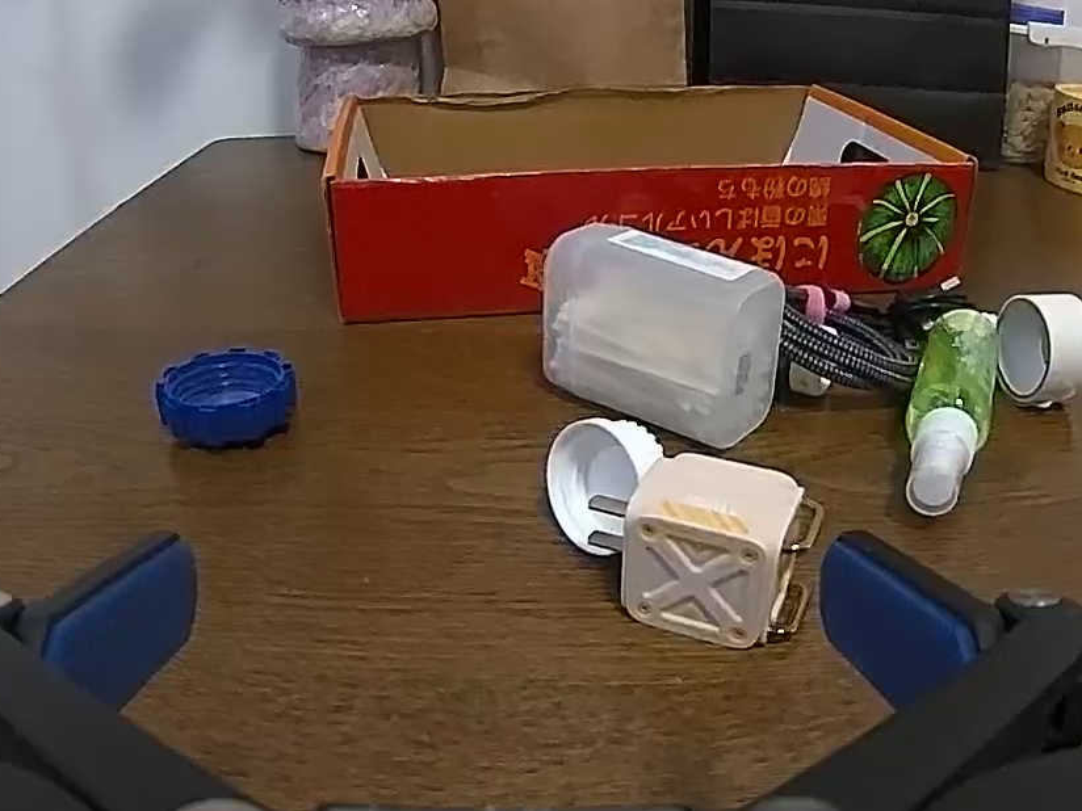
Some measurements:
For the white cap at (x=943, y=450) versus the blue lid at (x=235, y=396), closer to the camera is the white cap.
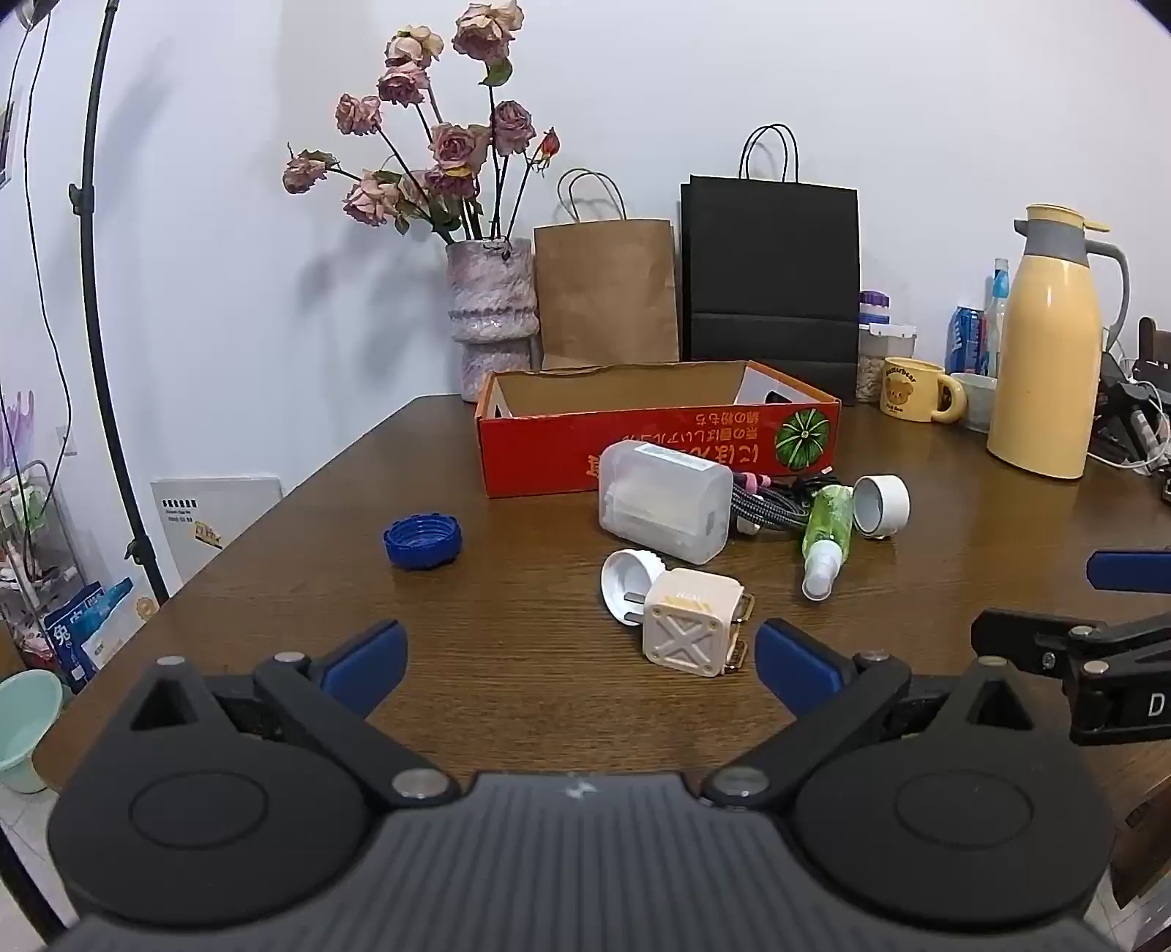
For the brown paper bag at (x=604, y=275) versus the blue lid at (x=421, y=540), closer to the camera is the blue lid.
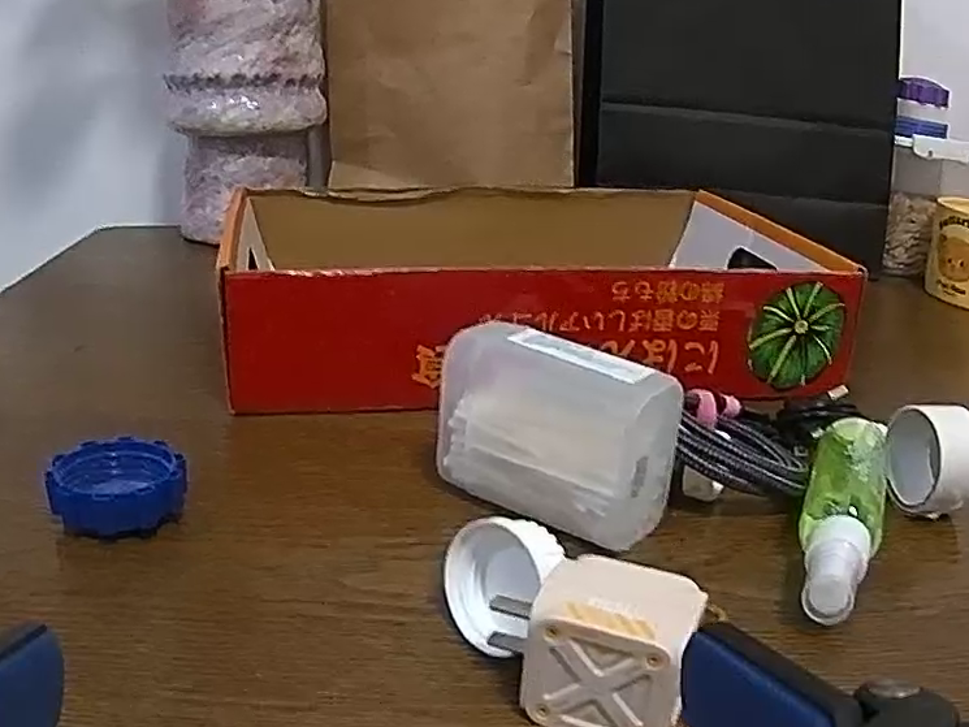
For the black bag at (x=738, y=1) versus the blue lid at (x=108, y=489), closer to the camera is the blue lid.
